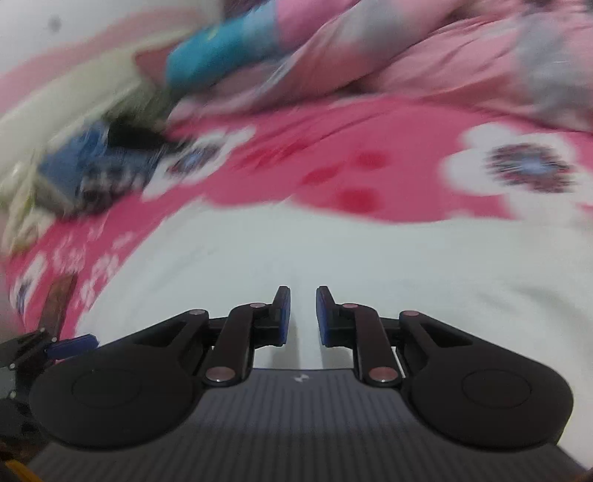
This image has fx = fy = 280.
Could you check which is nearer to the camera, pixel (257, 154) or pixel (420, 294)?
Answer:
Of the two, pixel (257, 154) and pixel (420, 294), the one nearest the camera is pixel (420, 294).
quick check: pixel (120, 104) or pixel (449, 66) closer to cam?
Answer:
Pixel (120, 104) and pixel (449, 66) differ in depth, and the closer of them is pixel (449, 66).
From the camera, how far is pixel (355, 123)?
Answer:
In this image, the depth of pixel (355, 123) is roughly 0.445 m.
Which is closer to where the photo was taken from, pixel (182, 37) or pixel (98, 165)?
Answer:
Between pixel (182, 37) and pixel (98, 165), the one more in the foreground is pixel (98, 165).
Can you measure pixel (257, 154) to pixel (120, 104)?
Answer:
The Euclidean distance from pixel (257, 154) to pixel (120, 104) measures 0.740 m.
how far apart pixel (355, 123) and pixel (98, 165)
Answer:
Taking depth into account, pixel (355, 123) and pixel (98, 165) are 0.521 m apart.
